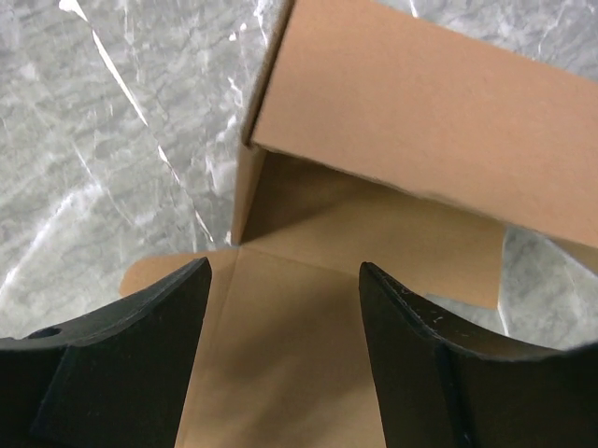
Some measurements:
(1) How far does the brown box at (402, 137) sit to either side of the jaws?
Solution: Just about 0.03 meters to the right.
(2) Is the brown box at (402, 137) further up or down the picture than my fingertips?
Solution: In the picture, the brown box at (402, 137) appears further up.
